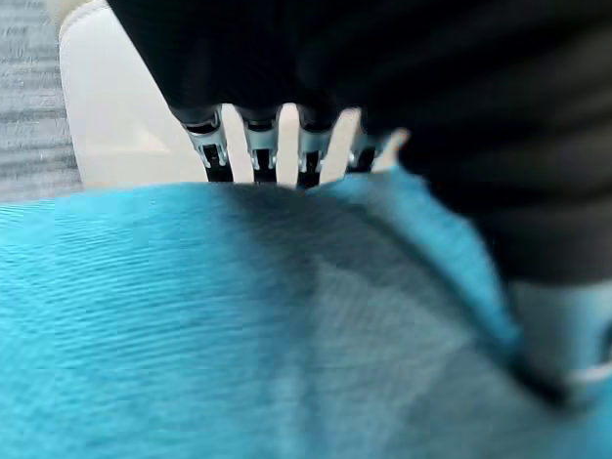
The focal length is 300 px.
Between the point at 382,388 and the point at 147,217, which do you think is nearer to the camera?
the point at 382,388

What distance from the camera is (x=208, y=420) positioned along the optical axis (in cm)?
5.9

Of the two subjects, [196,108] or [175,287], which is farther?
[196,108]

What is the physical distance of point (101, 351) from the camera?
6.4 centimetres

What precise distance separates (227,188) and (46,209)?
47 millimetres

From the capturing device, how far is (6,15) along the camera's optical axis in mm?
479

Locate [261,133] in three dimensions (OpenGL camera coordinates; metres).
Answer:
(-0.019, 0.040, -0.132)

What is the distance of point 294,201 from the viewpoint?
0.098 meters

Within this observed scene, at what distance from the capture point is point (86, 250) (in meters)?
0.078

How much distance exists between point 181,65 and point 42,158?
1.933 ft

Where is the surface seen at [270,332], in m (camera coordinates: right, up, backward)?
(-0.008, -0.024, -0.069)

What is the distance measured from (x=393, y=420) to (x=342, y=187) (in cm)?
7.0

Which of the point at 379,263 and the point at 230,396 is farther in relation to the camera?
the point at 379,263

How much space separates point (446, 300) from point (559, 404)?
0.033 metres

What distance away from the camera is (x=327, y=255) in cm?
8.5

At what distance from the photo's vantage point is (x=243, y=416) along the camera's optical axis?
0.195 ft

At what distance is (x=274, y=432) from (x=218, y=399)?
0.013m

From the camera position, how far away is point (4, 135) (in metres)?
0.487

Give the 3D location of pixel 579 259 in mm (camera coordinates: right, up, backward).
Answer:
(47, -5, -52)

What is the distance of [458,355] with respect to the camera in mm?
71

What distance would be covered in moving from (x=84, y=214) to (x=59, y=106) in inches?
22.72
